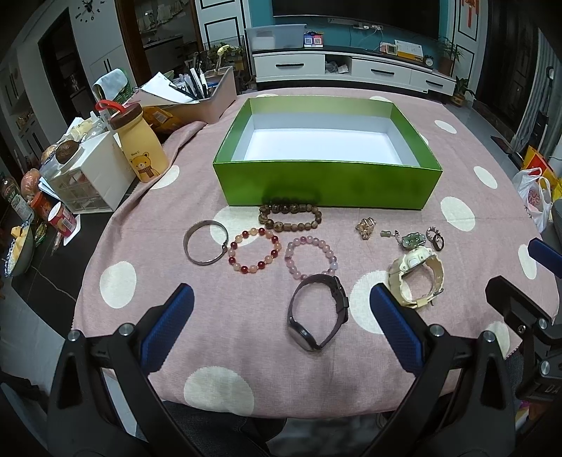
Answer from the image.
Which is closer to the camera if you compare the spot at (432, 194) and the spot at (331, 97)? Format: JSON
Answer:
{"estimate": "spot at (432, 194)"}
What depth would a depth sensor at the camera report for the spot at (413, 251)? (Unit: metres) Format: JSON
Answer:
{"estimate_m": 0.185}
Is it the spot at (407, 358) or the spot at (233, 227) that's closer to the camera? Format: JSON
Answer:
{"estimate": "spot at (407, 358)"}
Depth to the spot at (322, 238), please. (Unit: metres) Format: JSON
Answer:
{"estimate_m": 0.249}
What's the depth of the spot at (356, 396) in this frame? (Unit: metres) Format: JSON
Answer:
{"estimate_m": 0.142}
What's the spatial distance between the spot at (432, 194) and the spot at (413, 251)? (Unit: metres) Format: JSON
Answer:
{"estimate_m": 0.159}
